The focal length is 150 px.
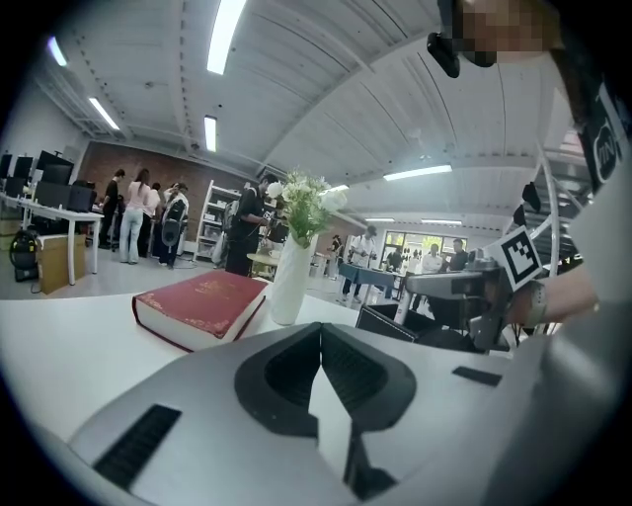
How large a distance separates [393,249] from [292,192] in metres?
4.999

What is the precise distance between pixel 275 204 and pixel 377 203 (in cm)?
319.8

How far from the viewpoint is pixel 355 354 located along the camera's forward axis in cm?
7.1

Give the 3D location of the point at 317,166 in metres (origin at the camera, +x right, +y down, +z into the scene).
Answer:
(-0.009, -2.084, 3.325)

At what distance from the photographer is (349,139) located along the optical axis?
7.229ft

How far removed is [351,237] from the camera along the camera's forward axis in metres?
5.047

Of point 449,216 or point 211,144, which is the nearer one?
point 211,144

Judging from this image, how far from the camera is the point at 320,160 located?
120.08 inches

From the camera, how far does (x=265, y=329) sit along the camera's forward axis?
271 mm

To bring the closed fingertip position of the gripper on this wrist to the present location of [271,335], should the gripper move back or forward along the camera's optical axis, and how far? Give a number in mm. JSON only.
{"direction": "back", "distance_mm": 26}

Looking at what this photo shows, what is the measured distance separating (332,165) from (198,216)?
371.6 centimetres

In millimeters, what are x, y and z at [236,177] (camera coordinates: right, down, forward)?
(-2392, -2208, 3802)

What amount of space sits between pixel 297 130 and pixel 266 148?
1062mm

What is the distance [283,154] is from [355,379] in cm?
383.9

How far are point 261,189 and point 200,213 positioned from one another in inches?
123.11

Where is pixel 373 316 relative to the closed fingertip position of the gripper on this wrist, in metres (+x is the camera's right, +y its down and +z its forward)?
(0.064, 0.029, 0.066)

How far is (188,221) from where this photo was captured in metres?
3.198

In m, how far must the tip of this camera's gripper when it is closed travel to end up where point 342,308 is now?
0.422

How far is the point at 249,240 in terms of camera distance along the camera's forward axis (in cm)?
156.6

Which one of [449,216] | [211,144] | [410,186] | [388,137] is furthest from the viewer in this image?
[449,216]

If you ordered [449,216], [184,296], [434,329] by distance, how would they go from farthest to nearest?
[449,216] → [184,296] → [434,329]

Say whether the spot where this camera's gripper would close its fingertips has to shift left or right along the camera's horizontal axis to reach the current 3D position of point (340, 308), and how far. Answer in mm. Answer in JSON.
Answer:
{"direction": "right", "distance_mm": 69}

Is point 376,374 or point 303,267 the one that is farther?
point 303,267

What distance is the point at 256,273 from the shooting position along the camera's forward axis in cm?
160.6

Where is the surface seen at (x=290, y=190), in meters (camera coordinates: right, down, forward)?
(-0.054, -0.125, 0.284)

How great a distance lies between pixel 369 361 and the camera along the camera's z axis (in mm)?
66

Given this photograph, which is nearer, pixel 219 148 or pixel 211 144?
pixel 211 144
